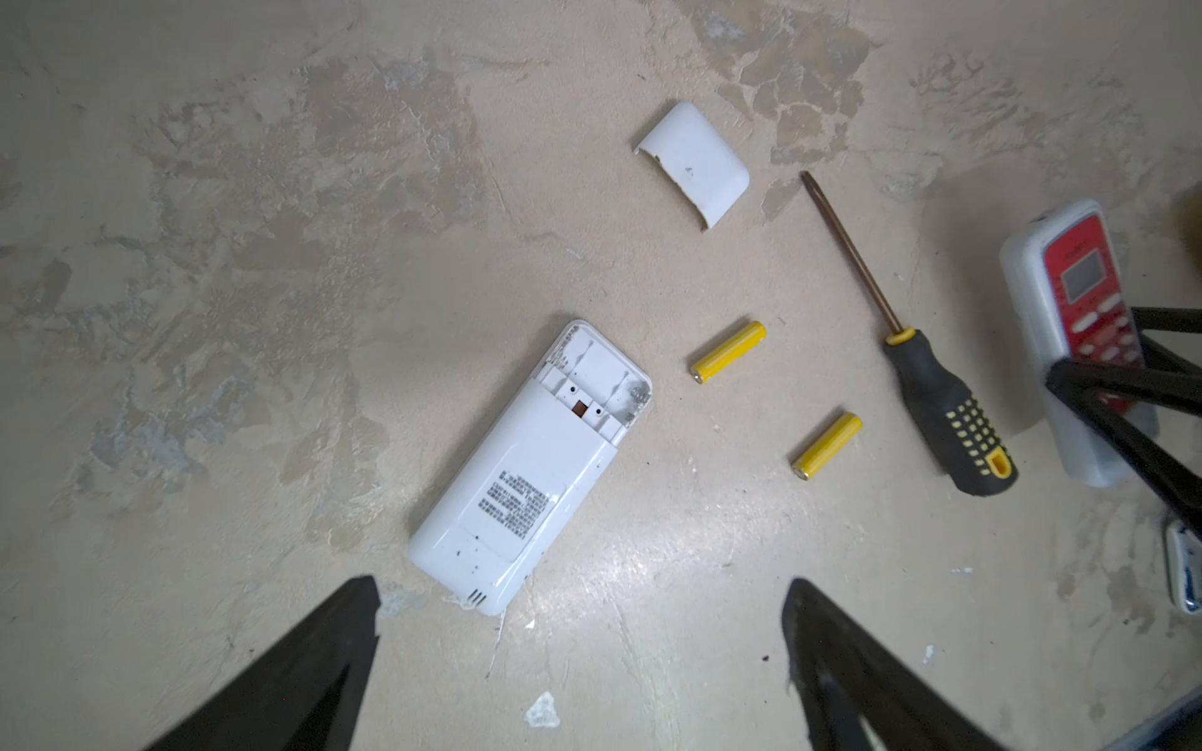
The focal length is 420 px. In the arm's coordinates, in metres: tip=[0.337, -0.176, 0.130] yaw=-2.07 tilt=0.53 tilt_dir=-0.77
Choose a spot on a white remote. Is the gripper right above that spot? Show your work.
White remote: at (529, 468)
Where the gripper would land: (539, 491)
Offset right in the picture: about -0.004 m
Offset up in the picture: about 0.010 m
Picture right, in the arm's axes = (cos(yaw), sin(yaw)) = (cos(-2.07), sin(-2.07)) = (-0.479, -0.878)
Picture up, in the arm's axes = (-sin(yaw), cos(yaw)) = (0.878, -0.479)
Move = offset right * picture right + offset up * picture up = -0.004 * (-0.479, -0.878) + 0.010 * (0.878, -0.479) = (0.011, -0.001) m
New position = tip + move = (0.337, -0.176) + (0.011, -0.001) = (0.348, -0.177) m
Distance to move = sqrt(0.011^2 + (-0.001)^2) = 0.011 m
Lined up (within 0.02 m)? 0.011 < 0.02, so yes
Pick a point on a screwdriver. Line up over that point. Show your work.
Screwdriver: at (943, 402)
Where the gripper would land: (539, 491)
Offset right in the picture: about 0.212 m
Offset up in the picture: about 0.036 m
Picture right, in the arm's axes = (cos(yaw), sin(yaw)) = (cos(-2.07), sin(-2.07)) = (-0.479, -0.878)
Picture up, in the arm's axes = (-sin(yaw), cos(yaw)) = (0.878, -0.479)
Move = offset right * picture right + offset up * picture up = 0.212 * (-0.479, -0.878) + 0.036 * (0.878, -0.479) = (-0.070, -0.203) m
New position = tip + move = (0.337, -0.176) + (-0.070, -0.203) = (0.267, -0.379) m
Distance to move = sqrt((-0.070)^2 + (-0.203)^2) = 0.215 m
Lined up before moving (within 0.02 m)? 0.215 >= 0.02, so no
